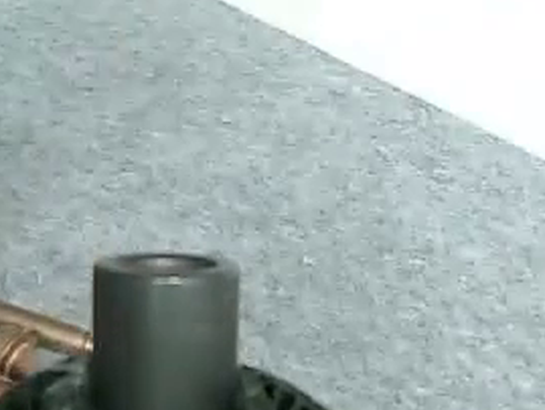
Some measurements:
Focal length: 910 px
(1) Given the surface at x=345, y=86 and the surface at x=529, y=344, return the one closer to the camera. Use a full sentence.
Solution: Measured from the camera, the closer of the surface at x=345, y=86 and the surface at x=529, y=344 is the surface at x=529, y=344.
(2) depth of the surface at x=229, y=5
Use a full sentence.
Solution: The surface at x=229, y=5 sits 57.2 cm from the camera.
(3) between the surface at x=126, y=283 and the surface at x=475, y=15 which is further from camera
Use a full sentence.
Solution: In terms of distance to the camera, between the surface at x=126, y=283 and the surface at x=475, y=15 the larger belongs to the surface at x=475, y=15.
